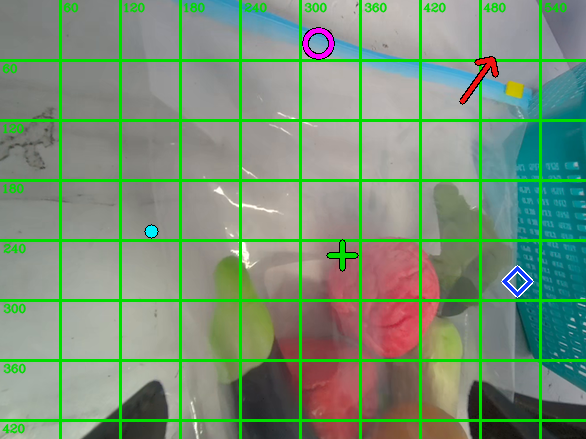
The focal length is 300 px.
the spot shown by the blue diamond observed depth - 316 mm
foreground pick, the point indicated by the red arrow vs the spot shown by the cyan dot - the spot shown by the cyan dot
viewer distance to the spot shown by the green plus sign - 214 mm
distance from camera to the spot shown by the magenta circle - 206 mm
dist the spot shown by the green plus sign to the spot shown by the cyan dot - 121 mm
